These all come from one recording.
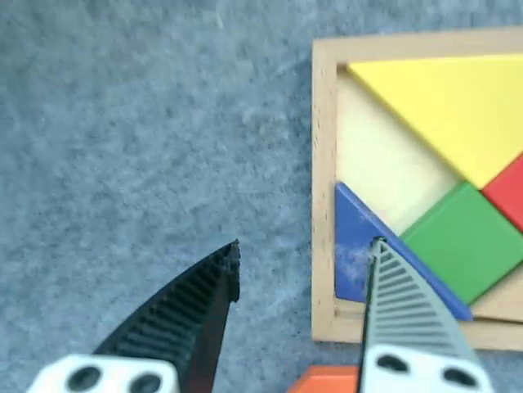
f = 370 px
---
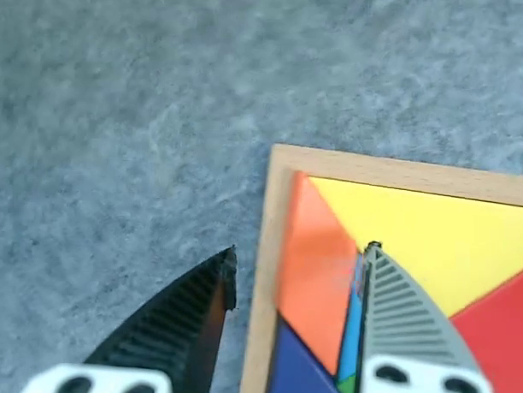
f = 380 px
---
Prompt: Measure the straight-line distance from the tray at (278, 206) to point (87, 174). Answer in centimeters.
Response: 7.5 cm

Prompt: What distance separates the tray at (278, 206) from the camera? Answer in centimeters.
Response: 13.7 cm

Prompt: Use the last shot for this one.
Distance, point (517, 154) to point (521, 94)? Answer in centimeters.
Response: 2.1 cm

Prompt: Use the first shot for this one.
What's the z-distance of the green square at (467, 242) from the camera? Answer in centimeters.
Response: 13.9 cm

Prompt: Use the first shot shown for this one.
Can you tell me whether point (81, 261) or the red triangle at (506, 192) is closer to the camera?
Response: The red triangle at (506, 192)

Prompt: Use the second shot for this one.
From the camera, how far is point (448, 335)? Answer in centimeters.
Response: 8.6 cm

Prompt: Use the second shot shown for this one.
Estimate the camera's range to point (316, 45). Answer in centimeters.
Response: 13.9 cm

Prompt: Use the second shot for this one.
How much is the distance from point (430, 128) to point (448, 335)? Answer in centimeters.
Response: 7.9 cm

